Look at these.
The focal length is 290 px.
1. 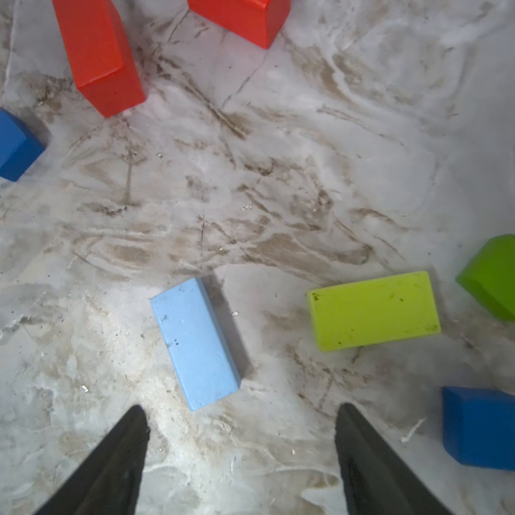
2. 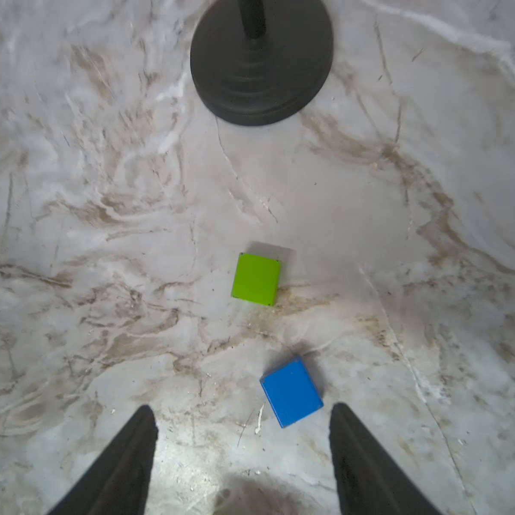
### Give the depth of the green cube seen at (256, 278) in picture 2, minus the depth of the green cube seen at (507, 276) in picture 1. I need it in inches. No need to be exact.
2 in

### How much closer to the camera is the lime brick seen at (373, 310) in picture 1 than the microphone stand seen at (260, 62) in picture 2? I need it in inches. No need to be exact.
3 in

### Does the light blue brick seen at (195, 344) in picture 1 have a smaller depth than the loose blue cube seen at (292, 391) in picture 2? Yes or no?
yes

